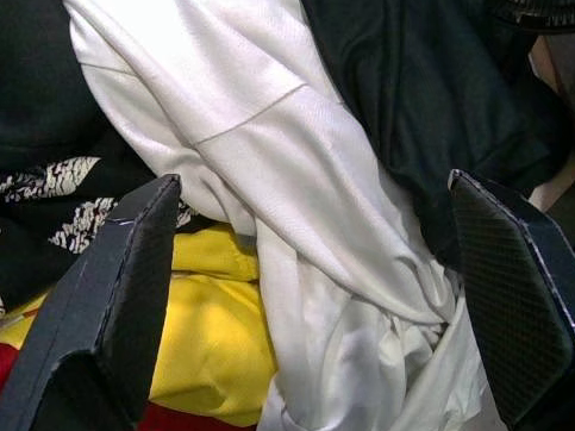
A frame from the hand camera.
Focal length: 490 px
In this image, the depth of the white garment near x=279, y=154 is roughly 221 millimetres.
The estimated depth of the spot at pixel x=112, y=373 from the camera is 71 millimetres.
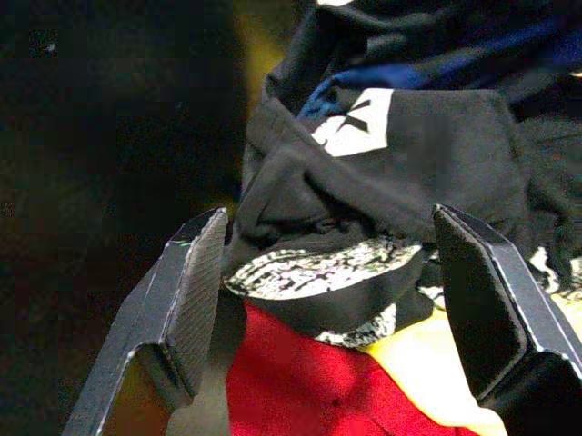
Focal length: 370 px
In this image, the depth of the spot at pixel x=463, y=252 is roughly 89 millimetres.
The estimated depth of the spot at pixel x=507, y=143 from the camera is 169 millimetres.
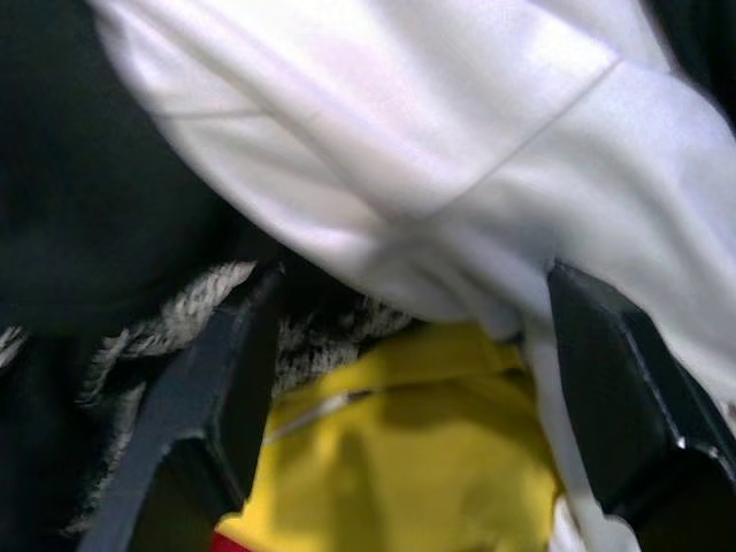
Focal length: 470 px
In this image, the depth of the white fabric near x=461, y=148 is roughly 94 millimetres.
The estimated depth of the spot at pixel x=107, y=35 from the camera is 89 millimetres.
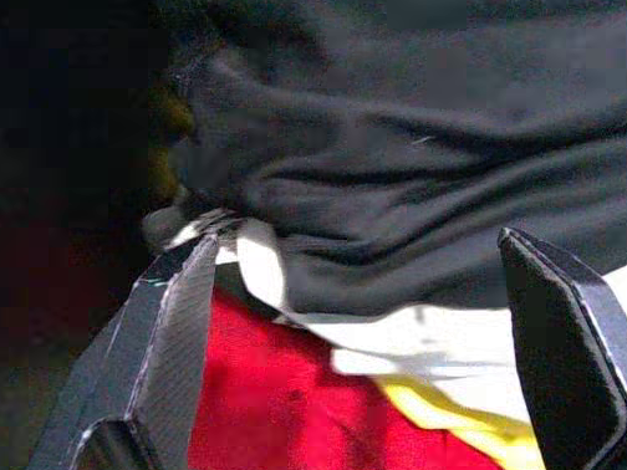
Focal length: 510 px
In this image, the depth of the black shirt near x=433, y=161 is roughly 160 millimetres.
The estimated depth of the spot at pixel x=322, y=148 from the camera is 161 millimetres.
